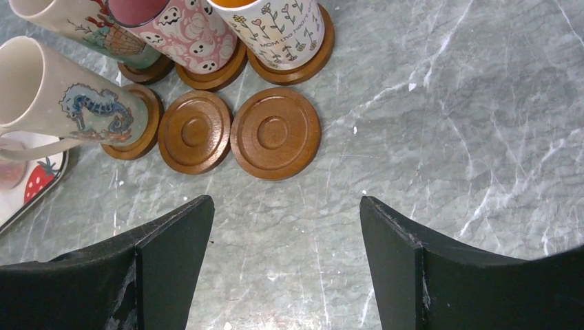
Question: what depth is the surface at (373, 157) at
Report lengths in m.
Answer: 0.318 meters

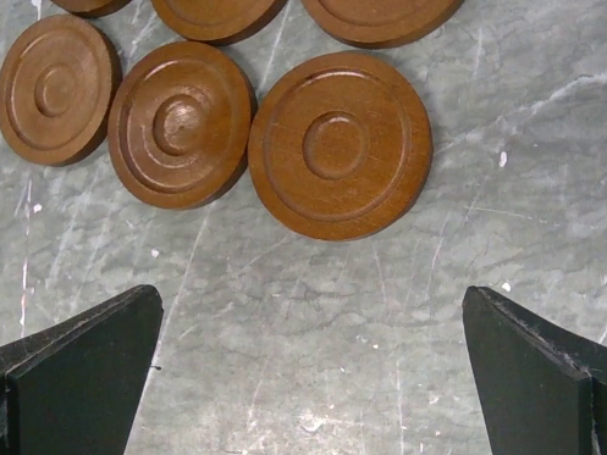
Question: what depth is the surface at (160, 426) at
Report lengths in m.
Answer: 0.350 meters

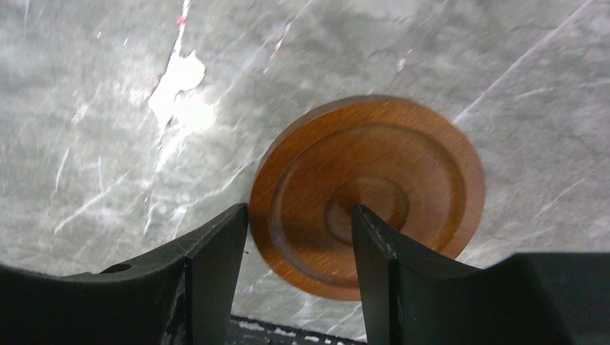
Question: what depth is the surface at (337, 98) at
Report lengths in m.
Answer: 0.130 meters

